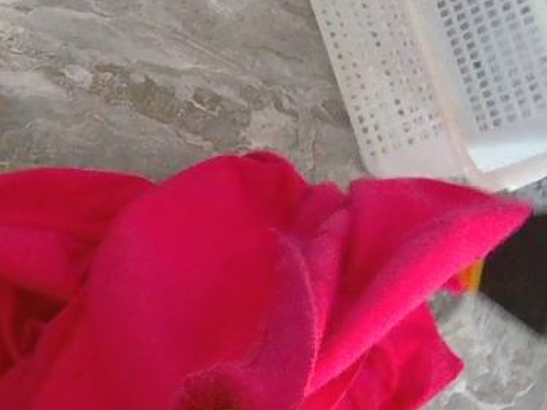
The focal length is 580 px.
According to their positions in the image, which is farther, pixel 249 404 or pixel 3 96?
pixel 3 96

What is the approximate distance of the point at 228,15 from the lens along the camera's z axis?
0.426 metres

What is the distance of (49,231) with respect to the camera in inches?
10.68

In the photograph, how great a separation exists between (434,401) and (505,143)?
0.270 m

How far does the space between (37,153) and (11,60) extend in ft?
0.171

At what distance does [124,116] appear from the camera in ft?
1.127

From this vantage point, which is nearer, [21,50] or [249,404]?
[249,404]

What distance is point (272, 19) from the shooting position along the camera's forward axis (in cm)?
45.9

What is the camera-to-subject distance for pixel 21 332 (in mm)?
254

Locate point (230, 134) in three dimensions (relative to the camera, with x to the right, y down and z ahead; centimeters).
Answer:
(-3.0, -4.8, 39.8)

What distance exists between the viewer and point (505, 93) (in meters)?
0.593

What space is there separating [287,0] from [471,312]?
12.85 inches

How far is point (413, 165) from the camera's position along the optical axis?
1.429ft

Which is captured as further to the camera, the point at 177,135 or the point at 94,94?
the point at 177,135

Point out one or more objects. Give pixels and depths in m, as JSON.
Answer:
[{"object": "white basket", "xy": [352, 36], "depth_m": 0.454}]

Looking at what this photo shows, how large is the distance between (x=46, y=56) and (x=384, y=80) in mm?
239

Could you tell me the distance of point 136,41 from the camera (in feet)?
1.190

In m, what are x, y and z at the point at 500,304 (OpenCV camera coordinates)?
(0.099, 0.044, 0.256)
